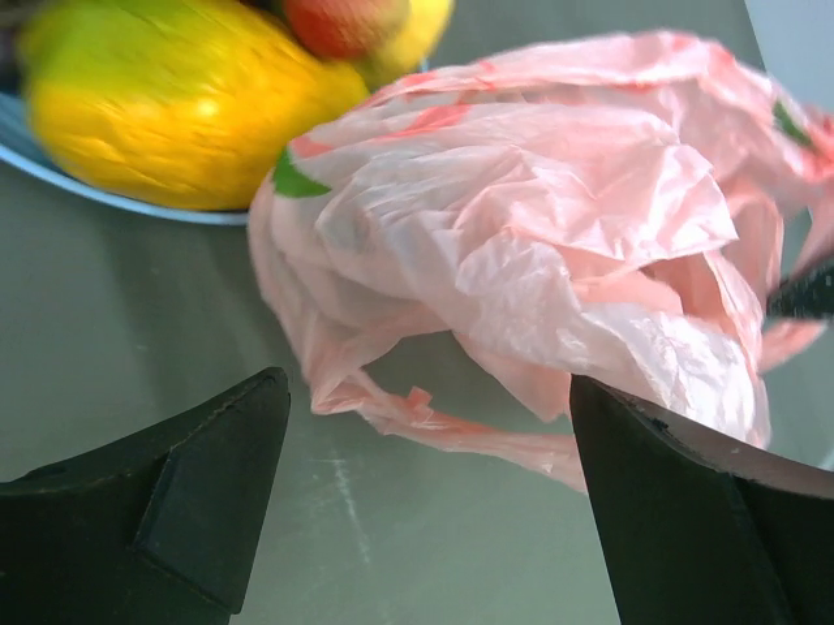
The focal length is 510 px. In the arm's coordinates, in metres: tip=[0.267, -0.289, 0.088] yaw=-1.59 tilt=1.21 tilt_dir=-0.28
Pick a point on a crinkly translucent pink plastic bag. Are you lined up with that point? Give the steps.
Crinkly translucent pink plastic bag: at (575, 205)
Spot straight below the gripper: (426, 378)
Offset right in the image ≈ 0.018 m
Offset up in the image ≈ 0.042 m
Image right, in the arm's axes = (cos(yaw), sin(yaw)) = (cos(-1.59), sin(-1.59)) = (-0.019, -1.000)
Image up, in the arm's axes = (-sin(yaw), cos(yaw)) = (1.000, -0.019)
Move = offset right × image right + offset up × image up = 0.018 × (-0.019, -1.000) + 0.042 × (1.000, -0.019) = (0.042, -0.019) m
Goal = tip + move = (0.267, -0.289) + (0.042, -0.019) = (0.309, -0.308) m
Length of the move = √(0.042² + (-0.019)²) = 0.046 m
Lined up (within 0.02 m)? 0.046 ≥ 0.02, so no
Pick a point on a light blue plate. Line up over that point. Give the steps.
Light blue plate: at (21, 152)
Spot straight below the gripper: (426, 378)
Offset right in the image ≈ -0.109 m
Offset up in the image ≈ 0.063 m
Image right, in the arm's axes = (cos(yaw), sin(yaw)) = (cos(-1.59), sin(-1.59)) = (-0.019, -1.000)
Image up, in the arm's axes = (-sin(yaw), cos(yaw)) = (1.000, -0.019)
Move = offset right × image right + offset up × image up = -0.109 × (-0.019, -1.000) + 0.063 × (1.000, -0.019) = (0.065, 0.108) m
Goal = tip + move = (0.267, -0.289) + (0.065, 0.108) = (0.332, -0.181) m
Length of the move = √(0.065² + 0.108²) = 0.126 m
Lined up to begin with (within 0.02 m)? 0.126 ≥ 0.02, so no
